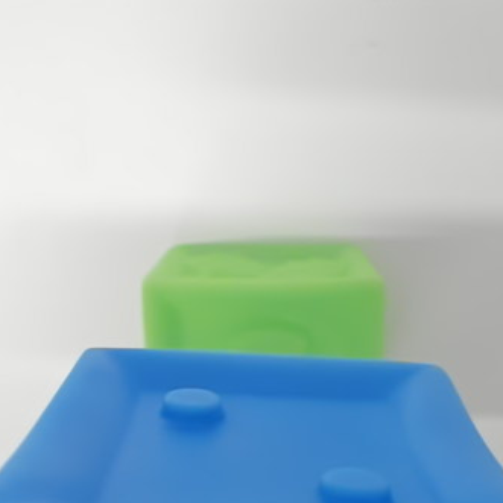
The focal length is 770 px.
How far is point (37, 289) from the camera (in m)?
0.223
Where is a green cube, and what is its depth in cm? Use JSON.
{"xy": [245, 298], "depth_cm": 17.2}
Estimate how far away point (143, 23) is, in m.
0.203
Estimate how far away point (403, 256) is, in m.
0.219
